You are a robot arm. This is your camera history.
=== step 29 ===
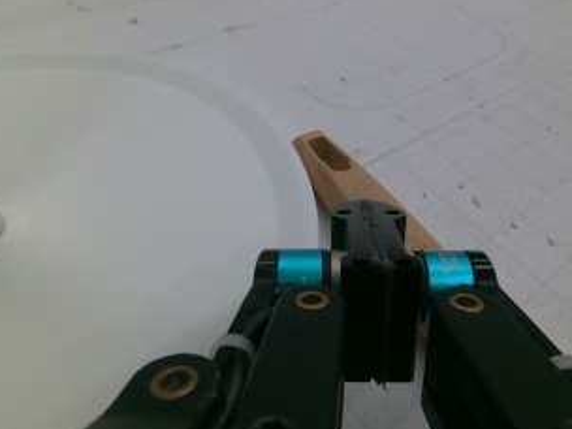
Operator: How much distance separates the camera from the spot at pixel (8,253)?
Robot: 0.126 m
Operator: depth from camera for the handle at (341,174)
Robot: 0.142 m
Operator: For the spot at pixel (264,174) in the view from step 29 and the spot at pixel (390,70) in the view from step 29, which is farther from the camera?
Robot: The spot at pixel (390,70) in the view from step 29
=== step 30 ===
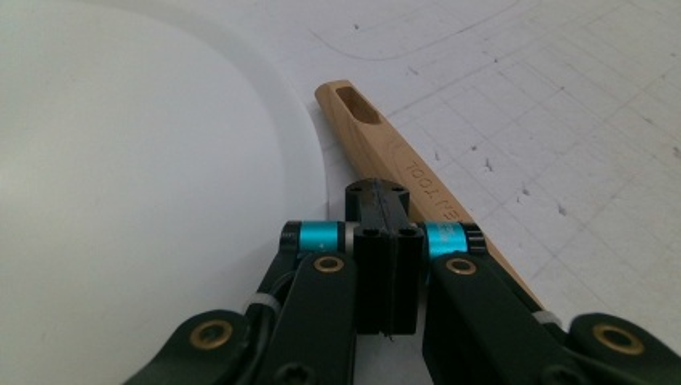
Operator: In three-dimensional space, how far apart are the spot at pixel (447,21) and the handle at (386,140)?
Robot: 0.119 m
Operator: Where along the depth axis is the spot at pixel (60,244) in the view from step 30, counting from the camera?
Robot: 0.089 m
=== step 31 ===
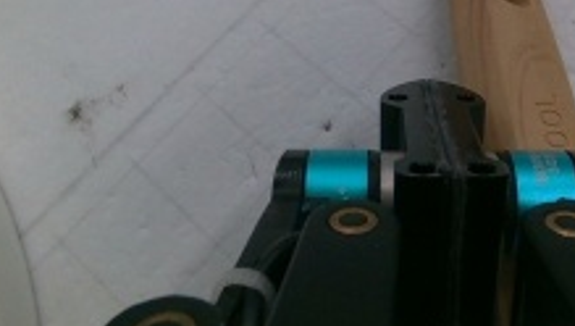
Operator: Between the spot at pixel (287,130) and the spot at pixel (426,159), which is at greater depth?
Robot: The spot at pixel (287,130)
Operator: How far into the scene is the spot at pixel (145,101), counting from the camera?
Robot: 0.124 m
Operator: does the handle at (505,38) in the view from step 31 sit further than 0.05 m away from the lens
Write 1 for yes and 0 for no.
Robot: 1
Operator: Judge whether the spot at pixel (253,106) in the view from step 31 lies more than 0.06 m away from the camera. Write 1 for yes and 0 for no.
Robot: 1
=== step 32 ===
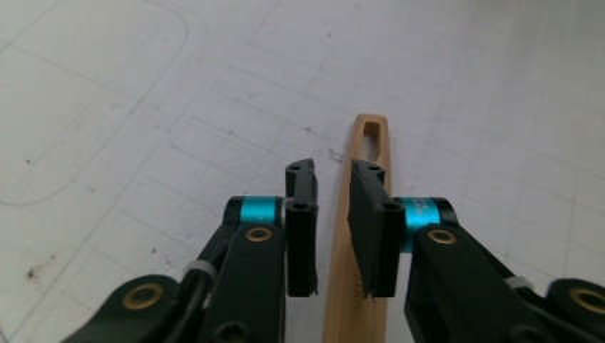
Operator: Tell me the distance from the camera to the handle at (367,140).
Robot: 0.160 m
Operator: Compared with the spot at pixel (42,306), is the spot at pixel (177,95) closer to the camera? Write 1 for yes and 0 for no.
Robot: 0
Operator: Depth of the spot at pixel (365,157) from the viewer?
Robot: 0.156 m
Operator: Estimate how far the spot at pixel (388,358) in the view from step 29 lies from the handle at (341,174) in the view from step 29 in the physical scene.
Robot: 0.079 m
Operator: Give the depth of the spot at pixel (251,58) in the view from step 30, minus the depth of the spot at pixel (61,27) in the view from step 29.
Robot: -0.096 m
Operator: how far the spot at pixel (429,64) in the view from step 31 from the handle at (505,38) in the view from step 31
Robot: 0.029 m
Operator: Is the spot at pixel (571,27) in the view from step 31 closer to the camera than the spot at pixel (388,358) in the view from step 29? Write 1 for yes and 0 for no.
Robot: 0
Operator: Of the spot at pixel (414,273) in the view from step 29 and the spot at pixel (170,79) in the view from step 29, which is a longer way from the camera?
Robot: The spot at pixel (170,79) in the view from step 29
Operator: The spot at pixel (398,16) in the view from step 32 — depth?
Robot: 0.197 m
